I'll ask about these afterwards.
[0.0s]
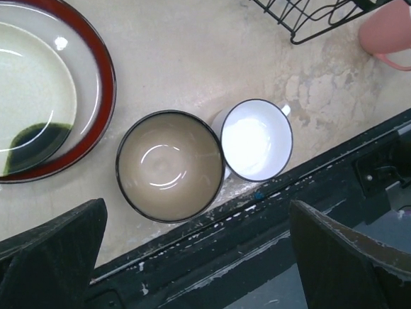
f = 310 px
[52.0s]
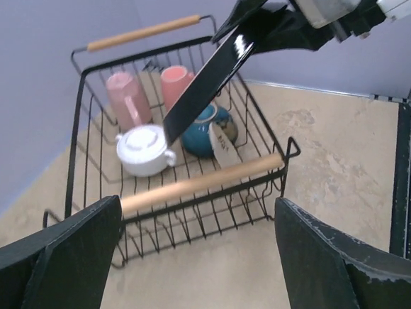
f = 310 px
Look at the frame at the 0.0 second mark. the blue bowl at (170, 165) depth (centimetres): 40.0
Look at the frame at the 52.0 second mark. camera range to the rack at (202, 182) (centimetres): 34.8
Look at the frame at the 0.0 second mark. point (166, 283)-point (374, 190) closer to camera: point (166, 283)
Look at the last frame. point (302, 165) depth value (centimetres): 59.4
